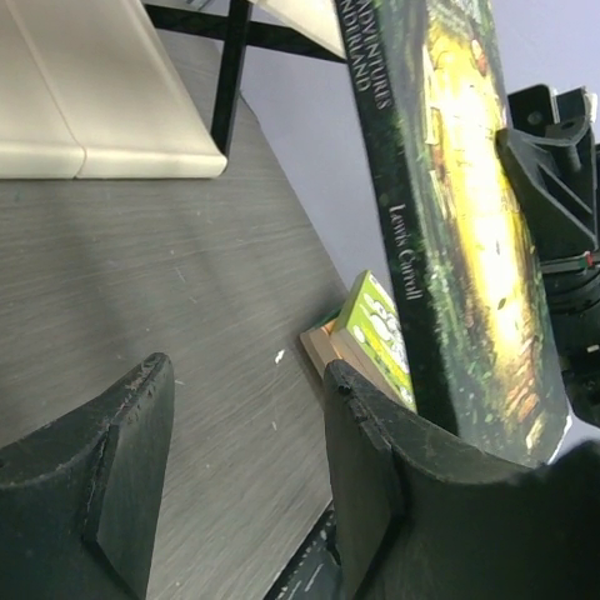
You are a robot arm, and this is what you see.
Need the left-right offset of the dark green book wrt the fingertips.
right: 5.7 centimeters
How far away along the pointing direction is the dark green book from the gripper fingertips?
9.6 centimeters
